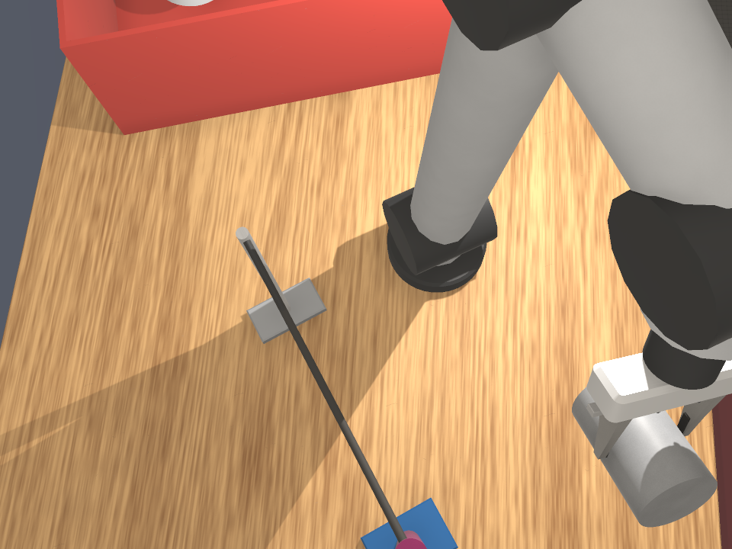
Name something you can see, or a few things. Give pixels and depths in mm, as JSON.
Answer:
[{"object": "mug", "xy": [652, 466], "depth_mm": 550}]

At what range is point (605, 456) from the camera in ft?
1.905

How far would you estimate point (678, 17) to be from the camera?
1.179 ft

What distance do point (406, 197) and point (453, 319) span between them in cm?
19.4

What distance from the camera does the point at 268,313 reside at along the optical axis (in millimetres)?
1009

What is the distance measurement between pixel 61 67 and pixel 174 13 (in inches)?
25.97

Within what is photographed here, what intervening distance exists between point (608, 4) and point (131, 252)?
845 millimetres

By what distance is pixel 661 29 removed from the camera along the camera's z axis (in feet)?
1.177

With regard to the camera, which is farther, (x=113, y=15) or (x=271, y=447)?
(x=113, y=15)

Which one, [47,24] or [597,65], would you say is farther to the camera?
[47,24]

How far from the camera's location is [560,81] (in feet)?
3.654

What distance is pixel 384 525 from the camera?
0.918 meters

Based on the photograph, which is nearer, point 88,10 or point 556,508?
point 556,508

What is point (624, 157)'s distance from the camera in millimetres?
407

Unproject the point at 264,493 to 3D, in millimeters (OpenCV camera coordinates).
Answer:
(-130, 281, 951)

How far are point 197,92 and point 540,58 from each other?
2.336ft

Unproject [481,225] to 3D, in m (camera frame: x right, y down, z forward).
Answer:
(0.141, -0.060, 0.910)

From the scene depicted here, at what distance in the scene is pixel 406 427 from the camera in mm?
968
